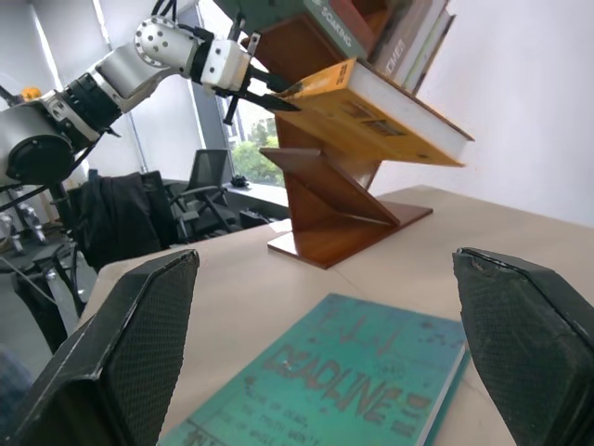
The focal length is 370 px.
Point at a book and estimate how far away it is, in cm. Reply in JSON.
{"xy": [371, 111], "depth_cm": 39.0}
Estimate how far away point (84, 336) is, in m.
0.06
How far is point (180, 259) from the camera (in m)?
0.10
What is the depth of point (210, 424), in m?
0.29
